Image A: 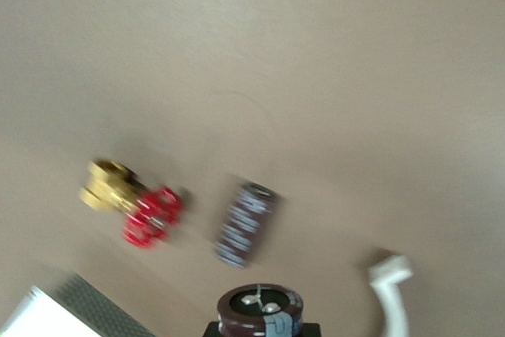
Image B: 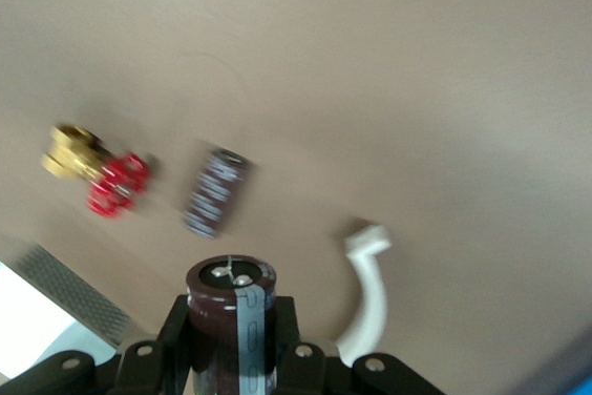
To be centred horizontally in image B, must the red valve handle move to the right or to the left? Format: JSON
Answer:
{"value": "right"}
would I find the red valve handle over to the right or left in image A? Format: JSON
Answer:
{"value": "left"}
